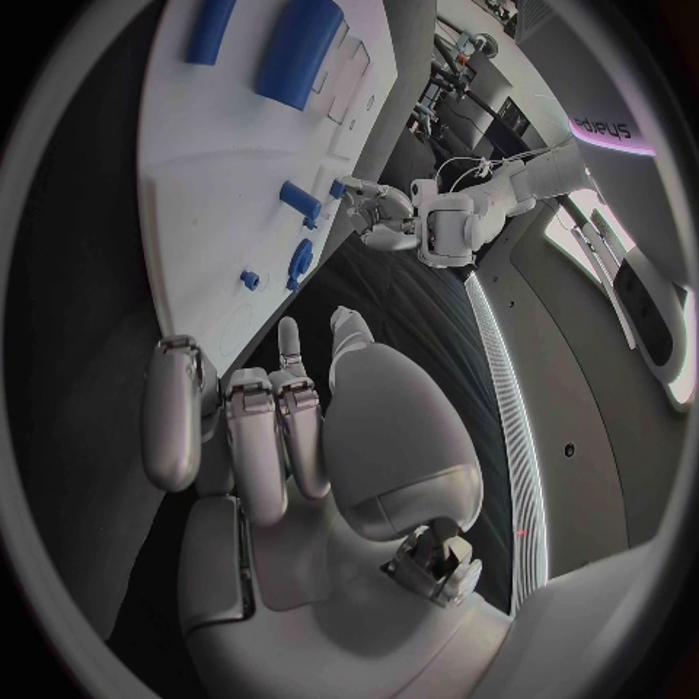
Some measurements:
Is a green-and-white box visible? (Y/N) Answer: N
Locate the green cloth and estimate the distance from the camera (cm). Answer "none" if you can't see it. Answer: none
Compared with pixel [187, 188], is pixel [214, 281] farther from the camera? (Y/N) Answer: Y
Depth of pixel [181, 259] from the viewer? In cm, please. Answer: 8.6 cm
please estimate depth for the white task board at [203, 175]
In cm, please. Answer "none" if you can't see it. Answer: 7.2 cm
